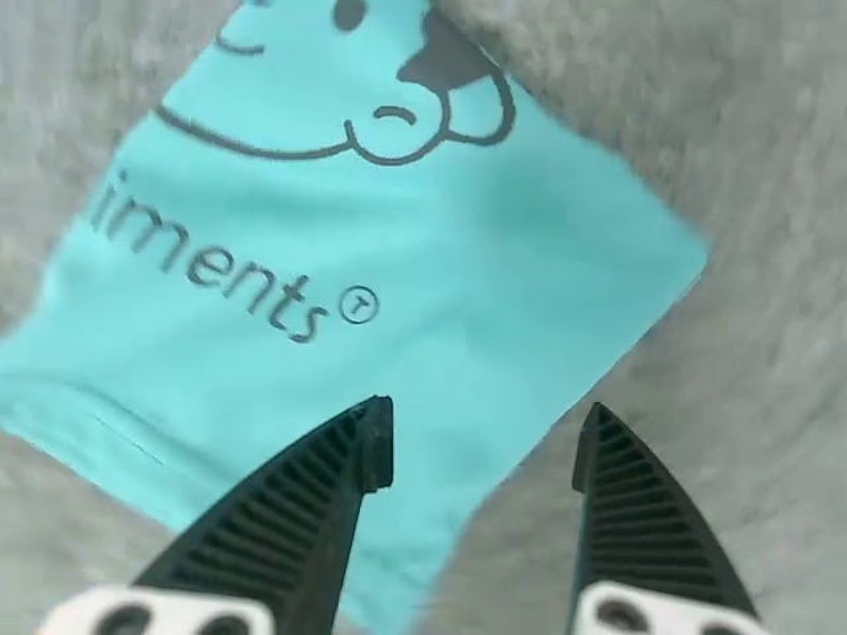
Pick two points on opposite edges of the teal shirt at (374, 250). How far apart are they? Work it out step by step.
Actual size ~ 19.0 cm
Edge pixels: (157, 519), (513, 81)
Size in the image = sqrt((513 - 157)**2 + (519 - 81)**2) = 564 px
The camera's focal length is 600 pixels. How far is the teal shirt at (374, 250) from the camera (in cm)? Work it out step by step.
Distance from the camera = focal length * actual size / size in the image = 600 * 19.0 / 564 = 20.2 cm
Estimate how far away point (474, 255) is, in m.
0.196
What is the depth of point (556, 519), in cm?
21.5
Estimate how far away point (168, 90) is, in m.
0.185
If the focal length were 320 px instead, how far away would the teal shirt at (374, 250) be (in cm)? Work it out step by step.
Distance from the camera = focal length * actual size / size in the image = 320 * 19.0 / 564 = 10.8 cm
